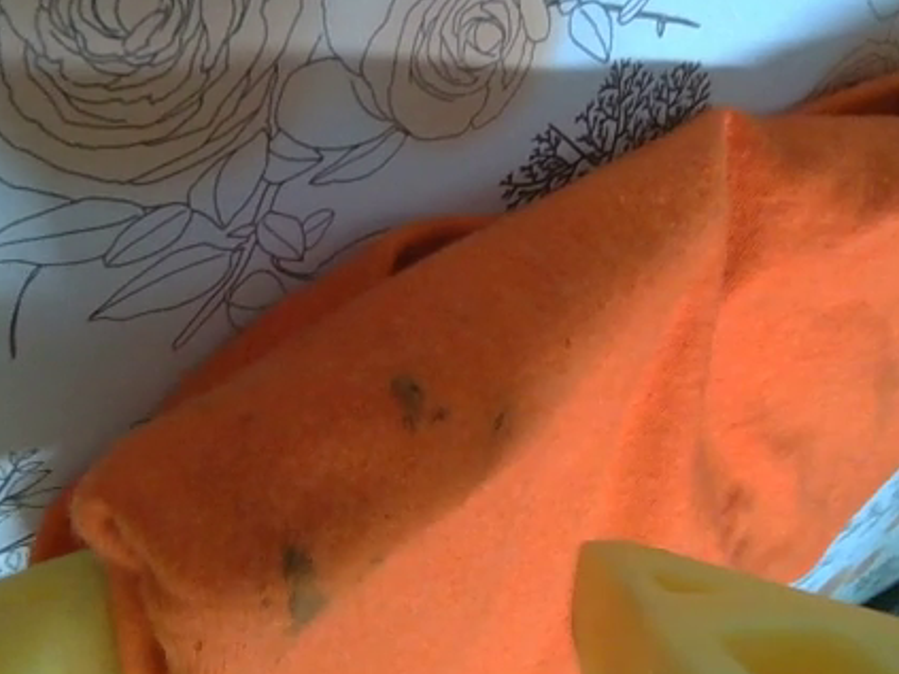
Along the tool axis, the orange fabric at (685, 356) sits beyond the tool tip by 4.1 cm.
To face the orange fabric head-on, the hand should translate 5.2 cm to the right and 0.5 cm up.
